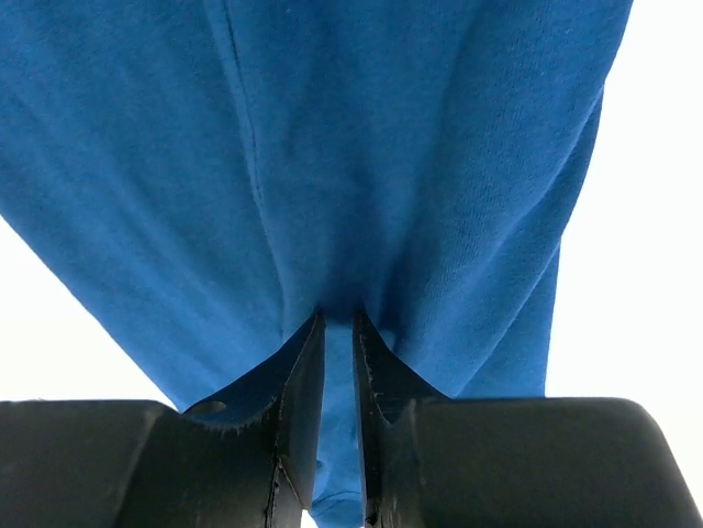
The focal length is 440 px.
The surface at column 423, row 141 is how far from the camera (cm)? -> 11.5 cm
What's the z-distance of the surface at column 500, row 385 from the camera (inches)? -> 6.8 in
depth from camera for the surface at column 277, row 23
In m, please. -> 0.100 m
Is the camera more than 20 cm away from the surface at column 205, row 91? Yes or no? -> no
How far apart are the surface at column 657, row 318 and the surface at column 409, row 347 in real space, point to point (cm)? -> 8.7 cm
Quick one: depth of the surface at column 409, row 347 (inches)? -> 6.0 in
